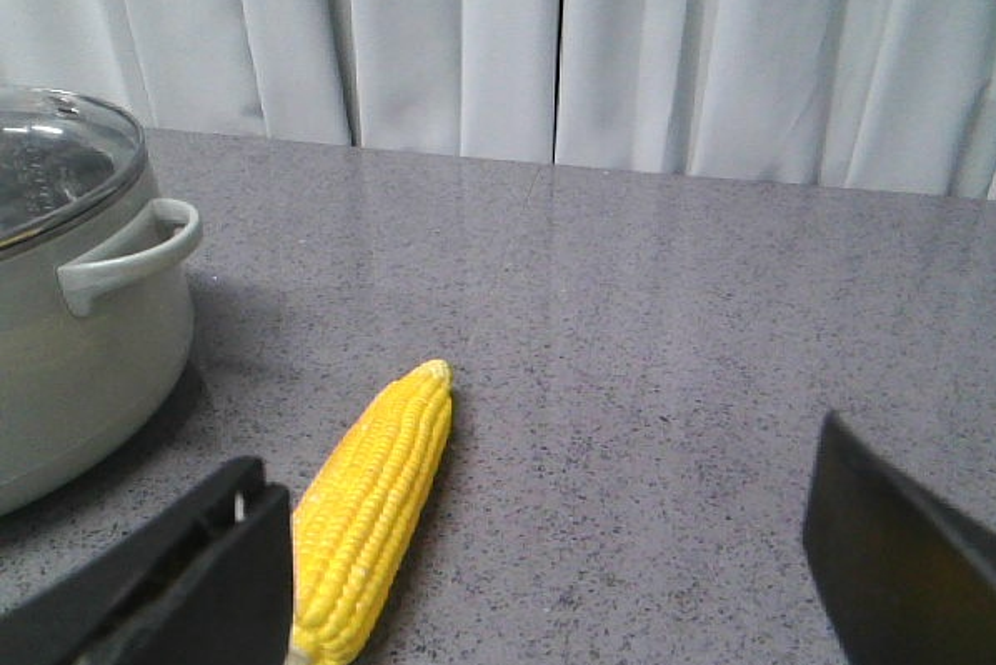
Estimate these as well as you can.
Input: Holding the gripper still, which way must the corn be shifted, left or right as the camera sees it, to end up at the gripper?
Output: Right
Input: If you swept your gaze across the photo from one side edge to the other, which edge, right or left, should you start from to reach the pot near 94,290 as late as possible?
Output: Right
